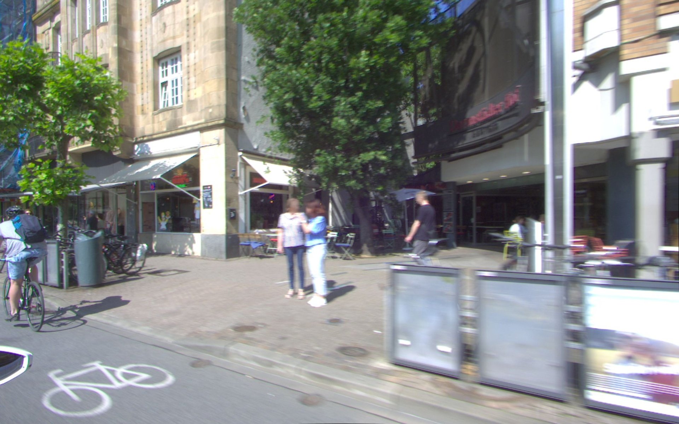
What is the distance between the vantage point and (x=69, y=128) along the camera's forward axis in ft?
30.5

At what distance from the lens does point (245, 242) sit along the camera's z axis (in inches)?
446

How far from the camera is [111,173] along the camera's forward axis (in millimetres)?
14768

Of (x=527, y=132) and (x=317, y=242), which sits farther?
(x=527, y=132)

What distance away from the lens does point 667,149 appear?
5.60 meters

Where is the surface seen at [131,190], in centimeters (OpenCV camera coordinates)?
(-840, -108, 1402)

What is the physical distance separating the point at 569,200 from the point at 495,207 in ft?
52.3

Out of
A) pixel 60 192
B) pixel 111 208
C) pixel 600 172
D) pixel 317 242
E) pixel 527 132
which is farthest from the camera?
pixel 111 208

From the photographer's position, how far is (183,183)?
42.1 feet

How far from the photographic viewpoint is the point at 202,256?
1152cm

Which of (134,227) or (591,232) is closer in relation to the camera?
(591,232)

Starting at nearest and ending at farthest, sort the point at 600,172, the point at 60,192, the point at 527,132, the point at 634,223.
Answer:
1. the point at 634,223
2. the point at 527,132
3. the point at 600,172
4. the point at 60,192

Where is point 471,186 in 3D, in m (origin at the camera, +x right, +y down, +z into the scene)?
(5.62, -1.33, 14.80)

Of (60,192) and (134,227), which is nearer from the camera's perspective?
(60,192)

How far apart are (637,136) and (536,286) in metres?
2.95

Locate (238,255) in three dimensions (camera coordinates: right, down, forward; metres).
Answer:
(-3.38, 1.18, 11.54)

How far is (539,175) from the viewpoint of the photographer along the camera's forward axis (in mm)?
11448

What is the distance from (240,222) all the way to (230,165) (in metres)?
1.82

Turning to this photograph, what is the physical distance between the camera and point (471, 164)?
1191cm

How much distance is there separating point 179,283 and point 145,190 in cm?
793

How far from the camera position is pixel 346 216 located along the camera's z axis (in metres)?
17.7

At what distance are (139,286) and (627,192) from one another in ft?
33.6

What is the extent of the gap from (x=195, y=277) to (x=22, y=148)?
43.8 feet
